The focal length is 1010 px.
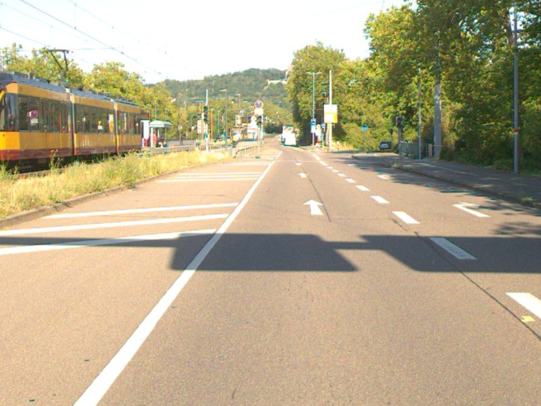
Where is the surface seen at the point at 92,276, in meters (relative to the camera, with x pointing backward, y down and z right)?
(-11.05, 0.74, -1.89)

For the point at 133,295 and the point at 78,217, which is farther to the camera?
the point at 78,217

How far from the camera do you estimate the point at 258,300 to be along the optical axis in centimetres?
949

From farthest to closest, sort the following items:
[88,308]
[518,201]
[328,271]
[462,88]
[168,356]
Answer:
[462,88] > [518,201] > [328,271] > [88,308] > [168,356]

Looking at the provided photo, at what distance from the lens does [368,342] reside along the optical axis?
766 cm

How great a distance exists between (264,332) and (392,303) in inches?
79.4

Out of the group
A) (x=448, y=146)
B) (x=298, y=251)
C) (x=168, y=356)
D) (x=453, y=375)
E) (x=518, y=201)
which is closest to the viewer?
(x=453, y=375)

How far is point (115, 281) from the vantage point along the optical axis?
423 inches

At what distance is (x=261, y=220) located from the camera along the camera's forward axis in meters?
19.1

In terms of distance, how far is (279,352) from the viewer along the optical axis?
7.19 meters

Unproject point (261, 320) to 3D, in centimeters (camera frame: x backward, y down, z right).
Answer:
(-858, 93, -7)

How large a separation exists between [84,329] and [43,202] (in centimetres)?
1201

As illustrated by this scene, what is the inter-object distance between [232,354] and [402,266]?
552 centimetres

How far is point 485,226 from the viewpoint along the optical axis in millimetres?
18610

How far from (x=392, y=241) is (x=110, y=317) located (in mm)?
7473

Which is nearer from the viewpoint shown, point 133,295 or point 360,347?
point 360,347

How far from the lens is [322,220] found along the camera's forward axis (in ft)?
63.7

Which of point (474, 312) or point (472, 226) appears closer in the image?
point (474, 312)

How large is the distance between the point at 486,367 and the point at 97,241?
8.87 m

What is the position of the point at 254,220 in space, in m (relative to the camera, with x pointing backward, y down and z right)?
(-18.99, 0.31, -0.29)

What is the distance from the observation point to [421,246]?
14.9 meters

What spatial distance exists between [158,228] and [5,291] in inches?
285

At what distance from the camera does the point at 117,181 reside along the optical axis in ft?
92.3
